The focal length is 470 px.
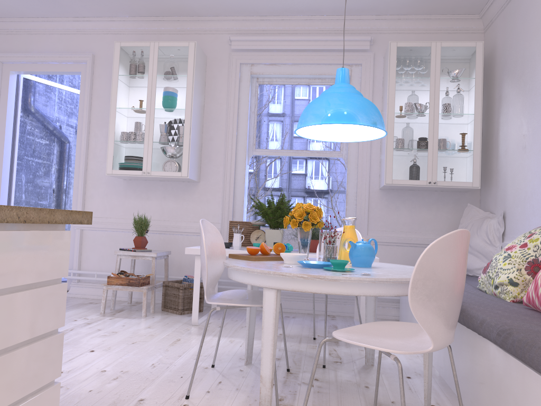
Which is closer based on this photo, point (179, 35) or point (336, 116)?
point (336, 116)

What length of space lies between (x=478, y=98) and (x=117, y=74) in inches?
132

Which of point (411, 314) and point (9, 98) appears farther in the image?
point (9, 98)

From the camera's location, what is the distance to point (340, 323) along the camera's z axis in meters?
4.10

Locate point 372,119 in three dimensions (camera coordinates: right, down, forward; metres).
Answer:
(0.58, -0.48, 2.68)

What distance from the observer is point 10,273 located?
121cm

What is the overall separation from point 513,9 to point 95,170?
416 cm

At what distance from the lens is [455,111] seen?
4.14 metres

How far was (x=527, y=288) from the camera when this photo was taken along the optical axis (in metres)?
2.44

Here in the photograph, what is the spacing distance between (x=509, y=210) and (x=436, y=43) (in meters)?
1.61

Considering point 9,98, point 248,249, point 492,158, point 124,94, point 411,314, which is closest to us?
point 248,249

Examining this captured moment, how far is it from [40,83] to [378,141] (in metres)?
3.99

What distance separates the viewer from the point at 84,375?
244 cm

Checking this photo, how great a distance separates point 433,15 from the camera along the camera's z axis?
452cm

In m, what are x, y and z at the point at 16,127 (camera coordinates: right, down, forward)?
(-2.88, -0.85, 5.31)

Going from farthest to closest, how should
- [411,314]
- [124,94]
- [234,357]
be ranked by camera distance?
1. [124,94]
2. [411,314]
3. [234,357]

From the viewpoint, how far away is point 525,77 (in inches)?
139

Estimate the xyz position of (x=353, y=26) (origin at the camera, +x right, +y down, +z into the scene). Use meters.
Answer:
(0.83, -1.76, 4.67)

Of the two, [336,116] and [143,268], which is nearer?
[336,116]

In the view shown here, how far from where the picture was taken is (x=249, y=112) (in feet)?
15.9

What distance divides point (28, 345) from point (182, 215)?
3.49 meters

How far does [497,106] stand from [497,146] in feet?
1.17

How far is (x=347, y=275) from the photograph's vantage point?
6.47 feet
